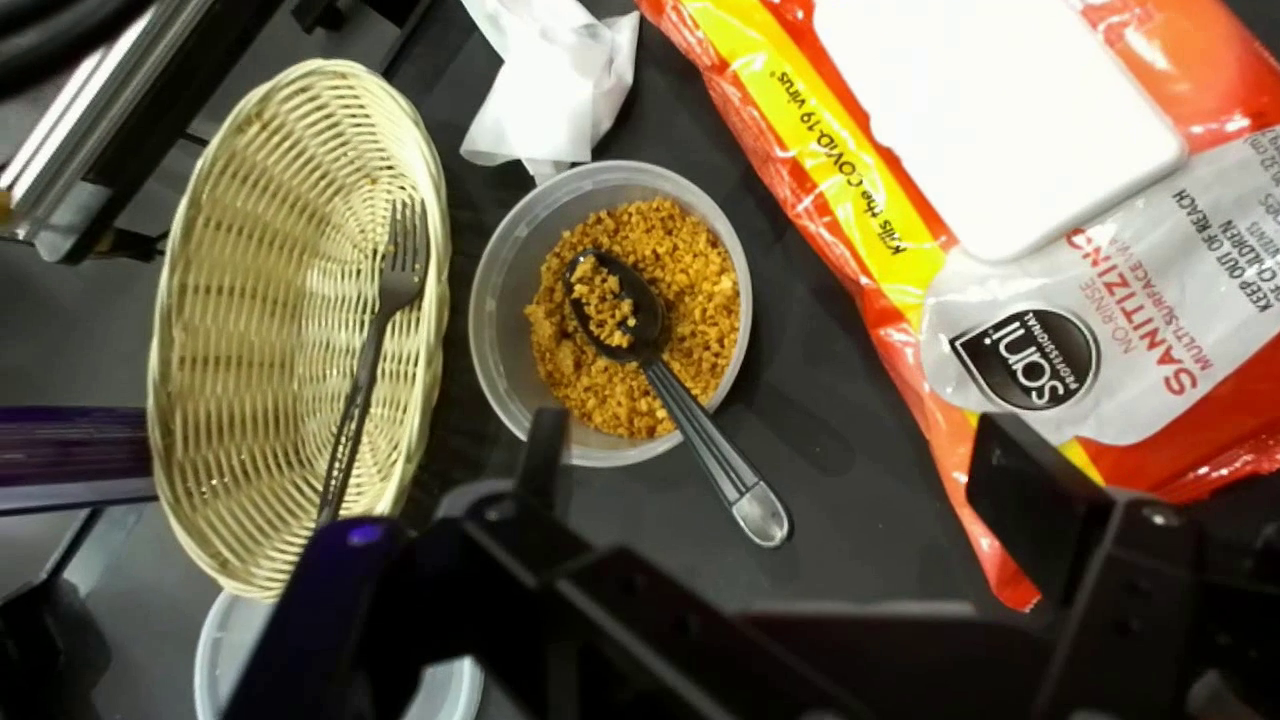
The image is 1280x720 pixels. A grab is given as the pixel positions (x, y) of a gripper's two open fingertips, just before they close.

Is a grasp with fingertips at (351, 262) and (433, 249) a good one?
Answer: No

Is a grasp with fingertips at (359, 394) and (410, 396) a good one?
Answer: Yes

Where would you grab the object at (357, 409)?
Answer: [[347, 380], [426, 398]]

